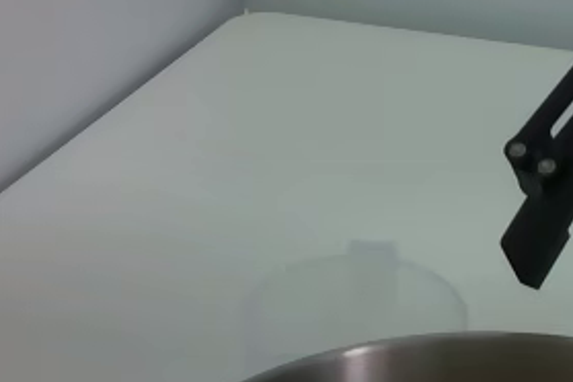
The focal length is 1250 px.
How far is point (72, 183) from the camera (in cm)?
63.1
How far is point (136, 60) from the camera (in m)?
0.739
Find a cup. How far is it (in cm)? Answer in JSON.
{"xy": [354, 307], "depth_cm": 53.6}
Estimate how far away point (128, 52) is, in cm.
72.9
